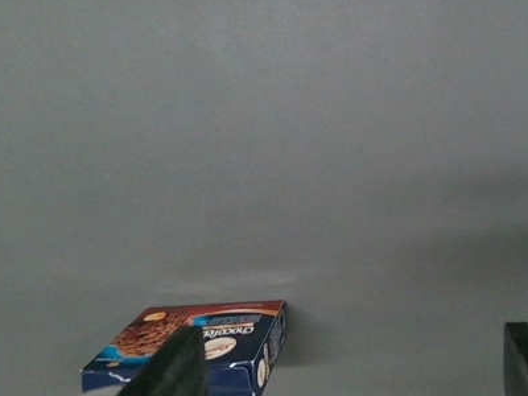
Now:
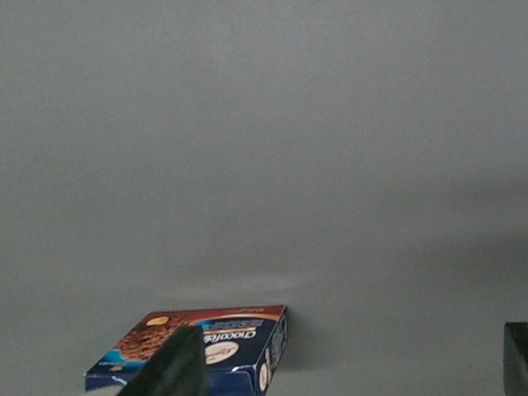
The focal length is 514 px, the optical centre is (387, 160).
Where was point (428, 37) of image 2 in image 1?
[428, 30]
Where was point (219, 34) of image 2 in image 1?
[215, 27]
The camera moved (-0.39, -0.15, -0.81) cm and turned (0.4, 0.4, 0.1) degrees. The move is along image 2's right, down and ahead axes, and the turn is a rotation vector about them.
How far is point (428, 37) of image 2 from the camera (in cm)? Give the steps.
Match in image 1: (428, 30)
Lens distortion: small
Corrected for the turn = (428, 30) rotated by (-0.4, -0.4, -0.1) degrees = (424, 34)
Shift in x = 424 − 428 = -4 px, too small to triangulate
Depth by eye ≈ 46.5 cm
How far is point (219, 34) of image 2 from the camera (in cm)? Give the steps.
Match in image 1: (215, 27)
Lens distortion: small
Corrected for the turn = (215, 27) rotated by (-0.4, -0.4, -0.1) degrees = (211, 31)
Shift in x = 211 − 219 = -8 px, too small to triangulate
Depth by eye ≈ 46.6 cm
